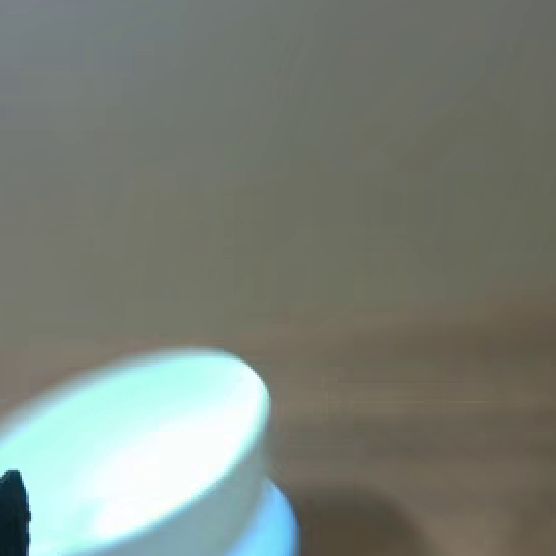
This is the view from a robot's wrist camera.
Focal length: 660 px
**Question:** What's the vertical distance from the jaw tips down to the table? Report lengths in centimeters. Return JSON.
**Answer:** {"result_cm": 21.0}

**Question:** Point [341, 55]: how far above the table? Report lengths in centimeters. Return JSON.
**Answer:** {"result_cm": 24.6}

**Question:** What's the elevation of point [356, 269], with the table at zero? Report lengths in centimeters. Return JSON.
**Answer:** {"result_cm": 4.7}

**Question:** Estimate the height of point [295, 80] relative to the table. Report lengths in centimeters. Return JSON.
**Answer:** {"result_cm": 23.5}

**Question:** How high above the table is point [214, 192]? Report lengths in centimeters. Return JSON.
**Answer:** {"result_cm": 14.9}

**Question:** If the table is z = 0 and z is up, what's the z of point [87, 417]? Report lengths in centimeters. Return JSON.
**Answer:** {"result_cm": 8.8}

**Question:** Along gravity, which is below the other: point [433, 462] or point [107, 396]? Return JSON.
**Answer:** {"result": "point [433, 462]"}

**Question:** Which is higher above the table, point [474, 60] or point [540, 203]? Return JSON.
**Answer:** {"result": "point [474, 60]"}

